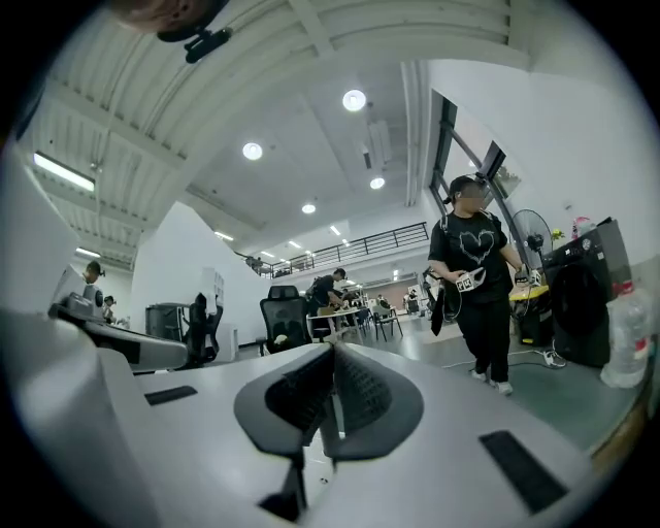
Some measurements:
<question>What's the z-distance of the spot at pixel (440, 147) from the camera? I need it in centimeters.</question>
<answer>335.5cm</answer>
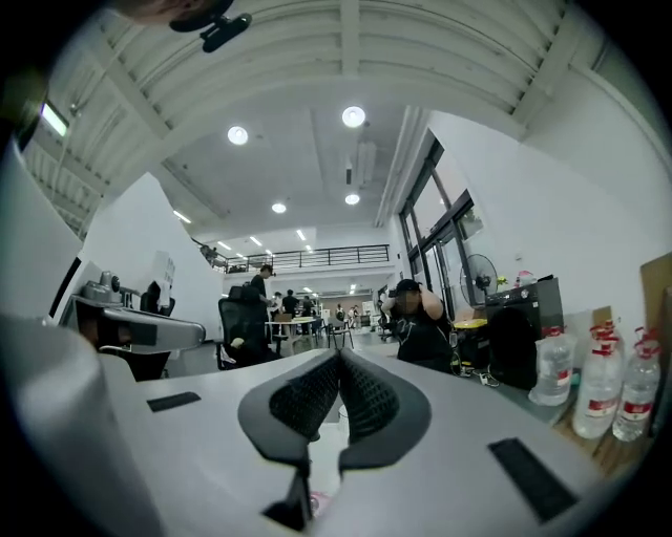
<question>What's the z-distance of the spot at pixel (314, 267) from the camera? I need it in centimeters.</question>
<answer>670.5cm</answer>
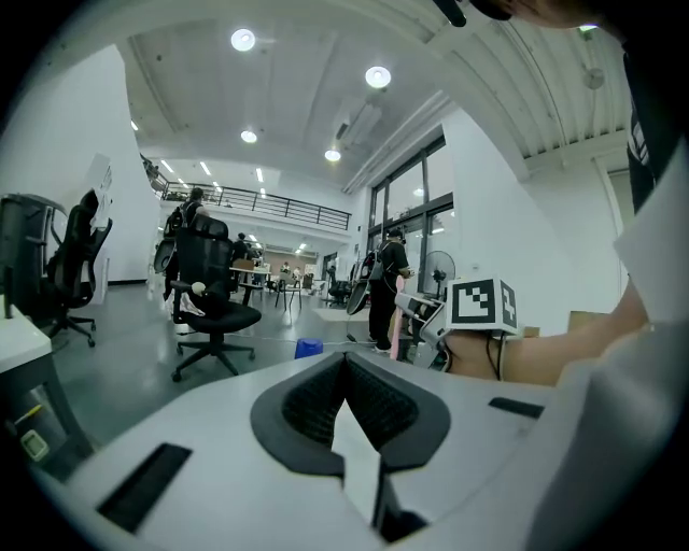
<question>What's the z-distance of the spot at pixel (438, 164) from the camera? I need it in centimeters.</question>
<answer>326.4cm</answer>
